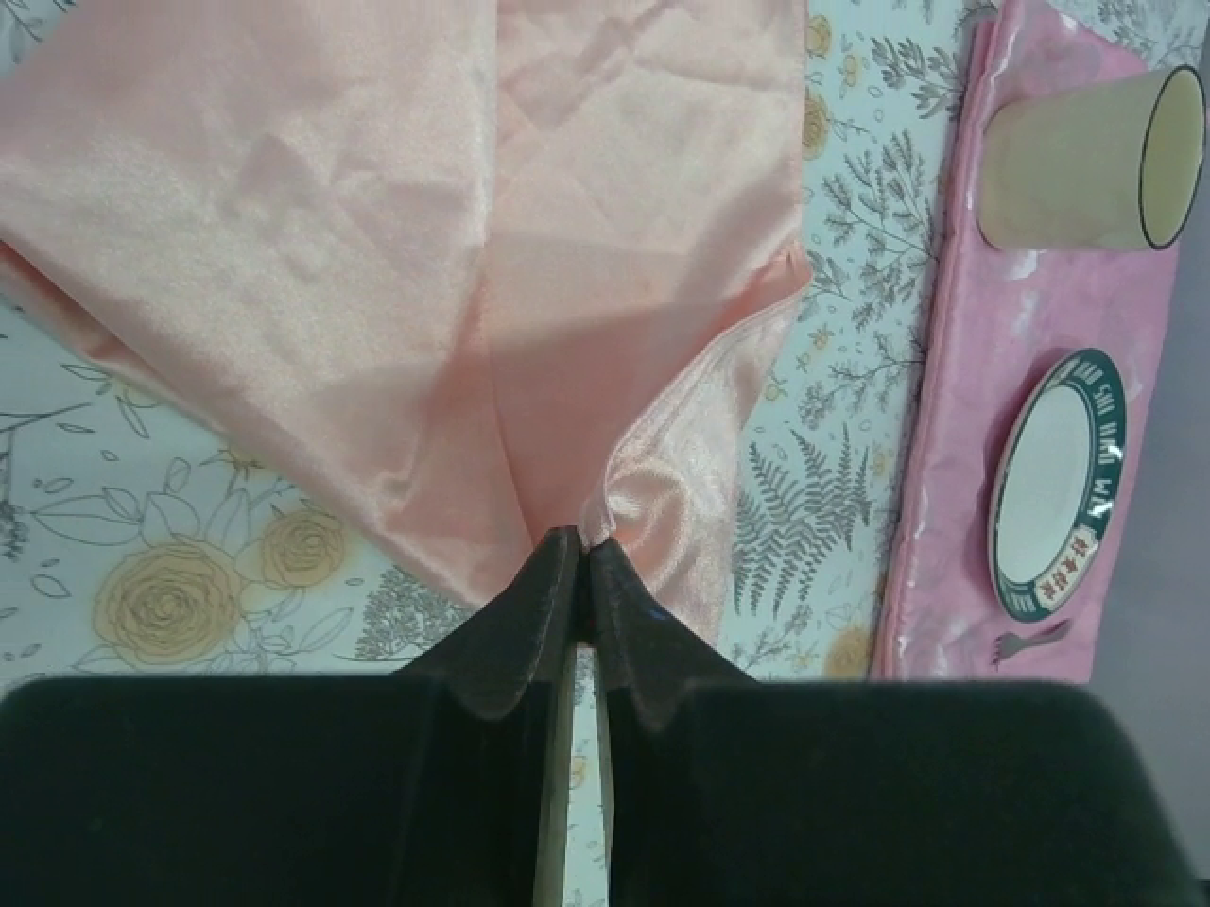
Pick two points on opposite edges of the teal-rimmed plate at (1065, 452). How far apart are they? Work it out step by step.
Real span ≈ 19.8 cm
Opposite edges: (1019, 618), (1096, 349)
Span in pixels = sqrt((1096 - 1019)^2 + (618 - 349)^2) = 280 px
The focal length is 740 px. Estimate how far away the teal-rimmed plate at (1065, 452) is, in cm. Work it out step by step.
Distance = focal length * real span / span in pixels = 740 * 19.8 / 280 = 52.3 cm
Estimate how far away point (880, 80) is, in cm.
36.3
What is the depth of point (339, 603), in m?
0.252
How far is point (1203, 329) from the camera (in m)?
0.622
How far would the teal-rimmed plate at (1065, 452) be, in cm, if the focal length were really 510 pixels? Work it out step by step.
Distance = focal length * real span / span in pixels = 510 * 19.8 / 280 = 36.1 cm
